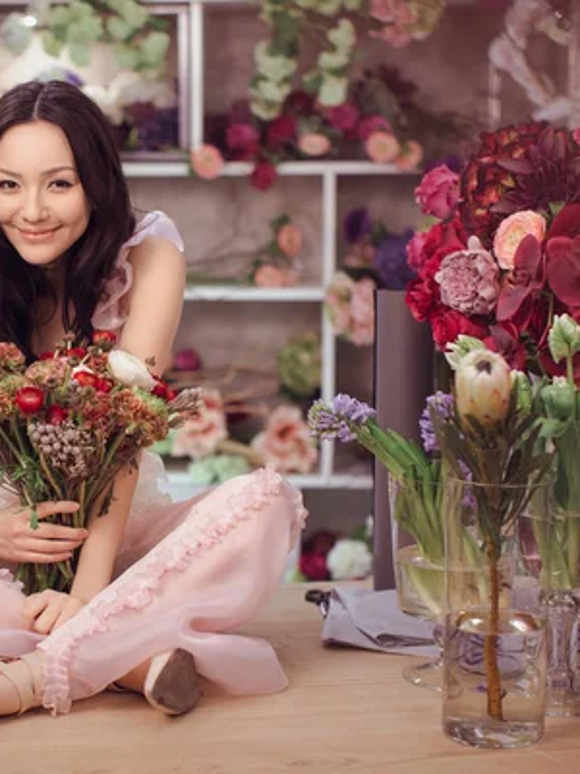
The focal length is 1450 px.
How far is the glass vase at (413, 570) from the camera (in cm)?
202.7
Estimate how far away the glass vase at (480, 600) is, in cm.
184.8
